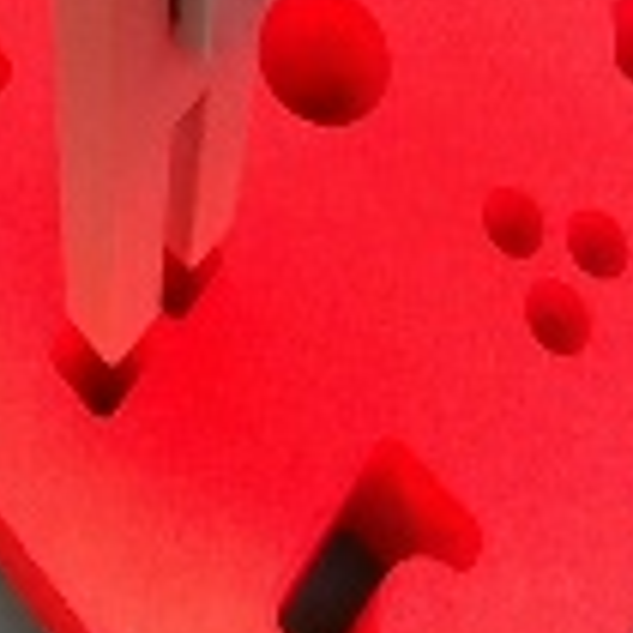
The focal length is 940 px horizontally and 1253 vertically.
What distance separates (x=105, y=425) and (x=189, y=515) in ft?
0.076

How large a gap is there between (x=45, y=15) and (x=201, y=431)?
9.5 centimetres

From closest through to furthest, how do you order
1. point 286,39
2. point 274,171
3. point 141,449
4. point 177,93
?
point 177,93 < point 141,449 < point 274,171 < point 286,39

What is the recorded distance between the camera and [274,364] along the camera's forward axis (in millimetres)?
216

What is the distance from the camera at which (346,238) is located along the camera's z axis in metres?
0.231

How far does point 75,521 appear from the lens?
195 mm

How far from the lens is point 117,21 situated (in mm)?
127

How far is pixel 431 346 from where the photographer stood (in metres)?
0.225

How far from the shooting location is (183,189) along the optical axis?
0.602ft

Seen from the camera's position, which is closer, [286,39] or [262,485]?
[262,485]

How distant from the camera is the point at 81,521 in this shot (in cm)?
19.5

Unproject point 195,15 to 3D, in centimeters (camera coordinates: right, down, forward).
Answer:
(-1.7, -3.3, 13.3)

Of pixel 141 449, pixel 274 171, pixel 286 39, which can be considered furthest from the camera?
pixel 286 39

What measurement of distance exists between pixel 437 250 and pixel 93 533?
0.095 meters

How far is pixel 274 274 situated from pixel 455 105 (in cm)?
6.2

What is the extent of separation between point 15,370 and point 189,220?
0.164ft

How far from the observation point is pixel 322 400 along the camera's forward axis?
215 mm

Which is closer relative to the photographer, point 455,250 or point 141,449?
point 141,449

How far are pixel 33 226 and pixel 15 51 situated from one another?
40 millimetres

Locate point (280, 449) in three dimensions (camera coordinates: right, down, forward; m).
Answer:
(-0.008, 0.021, 0.209)

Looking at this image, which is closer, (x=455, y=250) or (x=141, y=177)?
(x=141, y=177)

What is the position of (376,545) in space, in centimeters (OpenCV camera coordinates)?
(1.4, 4.2, 24.7)

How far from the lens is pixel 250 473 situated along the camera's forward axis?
0.206m
